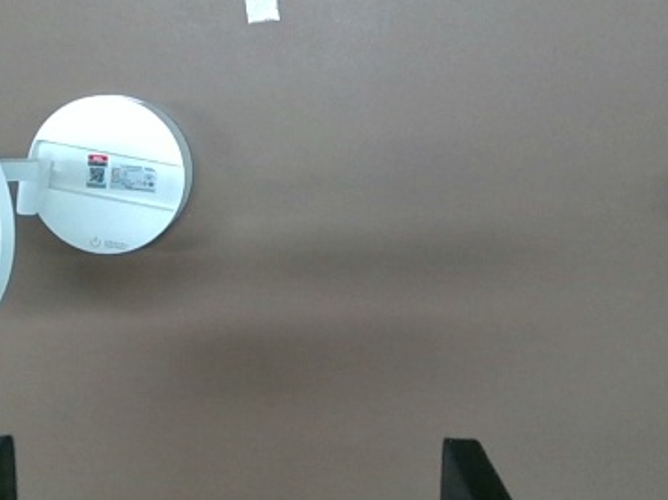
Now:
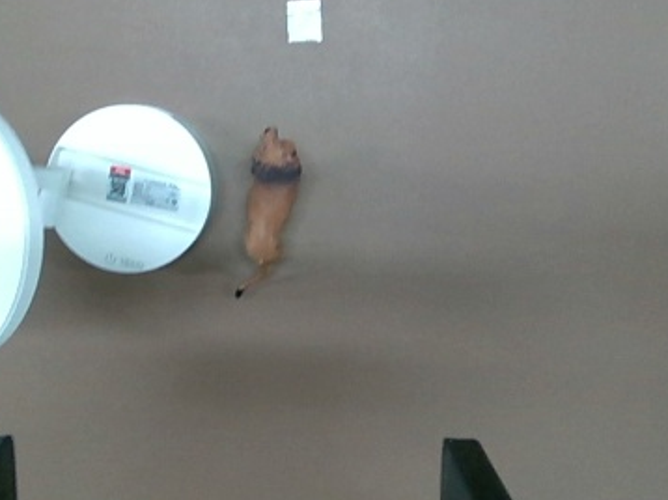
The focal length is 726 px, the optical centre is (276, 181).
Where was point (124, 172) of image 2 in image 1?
[101, 159]
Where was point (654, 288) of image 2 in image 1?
[614, 230]
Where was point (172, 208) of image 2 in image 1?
[150, 189]
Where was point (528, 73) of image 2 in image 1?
[479, 35]
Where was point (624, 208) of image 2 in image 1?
[580, 156]
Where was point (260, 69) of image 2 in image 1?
[223, 51]
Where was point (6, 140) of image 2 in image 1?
out of view
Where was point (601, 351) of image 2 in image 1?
[569, 294]
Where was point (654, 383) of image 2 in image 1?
[621, 321]
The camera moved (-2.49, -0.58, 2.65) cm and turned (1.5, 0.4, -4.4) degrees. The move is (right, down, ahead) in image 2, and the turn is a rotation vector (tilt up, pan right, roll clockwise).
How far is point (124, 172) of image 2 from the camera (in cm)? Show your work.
In image 1: (101, 159)
Lens distortion: small
Without the rotation = (101, 159) rotated by (-1.5, -0.4, 4.4) degrees = (97, 164)
Disparity in x = 97 - 124 = -27 px
Pixels from centre = 97 - 276 = -179 px
Depth = (focal length * move right - pixels from centre * move ahead) / disparity = (726 * (-2.49) - (-179) * 2.65) / (-27) = (-1807.74 - (-474.35)) / (-27) = -1333.39 / (-27) = 49.4 cm
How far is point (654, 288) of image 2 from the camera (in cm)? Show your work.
In image 1: (614, 230)
Lens distortion: small
Without the rotation = (614, 230) rotated by (-1.5, -0.4, 4.4) degrees = (603, 275)
Disparity in x = 603 - 654 = -51 px
Pixels from centre = 603 - 276 = 327 px
Depth = (focal length * move right - pixels from centre * move ahead) / disparity = (726 * (-2.49) - 327 * 2.65) / (-51) = (-1807.74 - 866.55) / (-51) = -2674.29 / (-51) = 52.4 cm
